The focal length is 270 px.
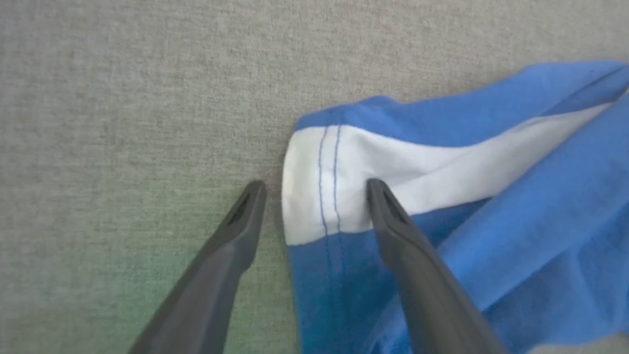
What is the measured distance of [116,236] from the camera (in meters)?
0.094

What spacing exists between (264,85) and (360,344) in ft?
0.353

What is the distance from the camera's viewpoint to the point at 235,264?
7.7 cm

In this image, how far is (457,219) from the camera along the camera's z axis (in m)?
0.117

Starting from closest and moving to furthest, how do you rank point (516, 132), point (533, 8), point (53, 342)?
point (53, 342)
point (516, 132)
point (533, 8)

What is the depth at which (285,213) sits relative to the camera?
10.1 centimetres

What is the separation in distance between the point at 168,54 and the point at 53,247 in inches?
3.17

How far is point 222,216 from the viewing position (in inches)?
4.00

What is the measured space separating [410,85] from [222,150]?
0.282 feet

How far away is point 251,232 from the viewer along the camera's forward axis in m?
0.087

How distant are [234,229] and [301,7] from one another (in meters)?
0.094

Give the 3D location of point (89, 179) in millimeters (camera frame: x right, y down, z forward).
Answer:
(-80, 1, 92)

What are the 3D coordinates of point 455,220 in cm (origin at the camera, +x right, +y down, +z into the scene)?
(6.0, 1.9, 11.7)

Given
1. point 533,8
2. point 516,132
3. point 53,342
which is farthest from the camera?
point 533,8

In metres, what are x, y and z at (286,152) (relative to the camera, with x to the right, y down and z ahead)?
(-0.011, -0.010, 0.103)

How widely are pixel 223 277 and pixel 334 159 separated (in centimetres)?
5.5

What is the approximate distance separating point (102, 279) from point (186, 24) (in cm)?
10.0

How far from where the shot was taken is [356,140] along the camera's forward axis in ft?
0.336

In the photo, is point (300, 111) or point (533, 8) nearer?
point (300, 111)

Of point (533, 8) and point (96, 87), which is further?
point (533, 8)

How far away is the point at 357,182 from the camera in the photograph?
10.5cm

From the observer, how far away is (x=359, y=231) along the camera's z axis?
10.6cm

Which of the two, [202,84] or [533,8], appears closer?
[202,84]
